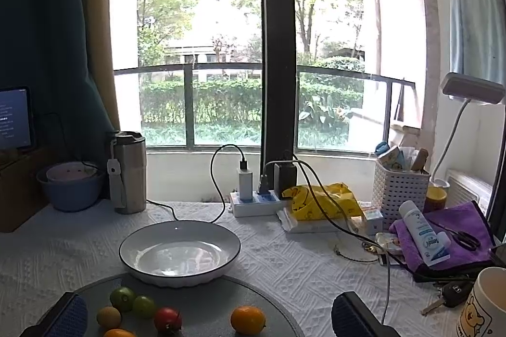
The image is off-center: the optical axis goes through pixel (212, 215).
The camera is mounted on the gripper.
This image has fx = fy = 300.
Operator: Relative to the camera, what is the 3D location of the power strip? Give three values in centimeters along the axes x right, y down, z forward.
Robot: (9.2, -0.1, 58.0)
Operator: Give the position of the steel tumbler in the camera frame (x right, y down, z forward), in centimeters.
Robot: (-16.2, -6.9, 56.5)
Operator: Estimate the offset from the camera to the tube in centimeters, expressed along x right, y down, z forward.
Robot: (33.0, 4.7, 36.3)
